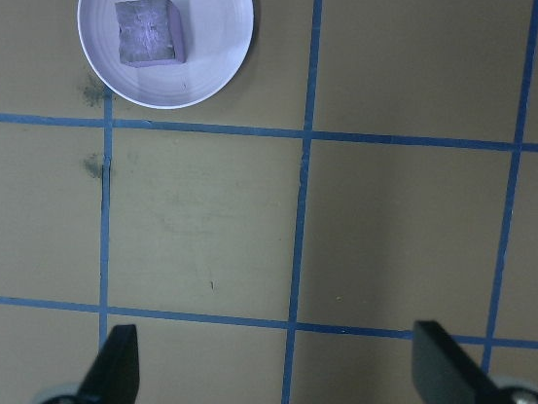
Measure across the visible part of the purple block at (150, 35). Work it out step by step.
Physical size ≈ 6.6 cm
Endpoints: (147, 0), (153, 65)
Size in the image = √((153 − 147)² + (65 − 0)²) = 65 px
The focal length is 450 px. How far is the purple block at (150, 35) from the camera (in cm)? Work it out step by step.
Depth = focal length × physical size ÷ size in the image = 450 × 6.6 ÷ 65 = 45.7 cm
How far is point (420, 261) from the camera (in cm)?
54.1
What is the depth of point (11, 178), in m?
0.564
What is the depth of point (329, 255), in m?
0.549
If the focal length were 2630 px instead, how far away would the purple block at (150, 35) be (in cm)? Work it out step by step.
Depth = focal length × physical size ÷ size in the image = 2630 × 6.6 ÷ 65 = 267.0 cm
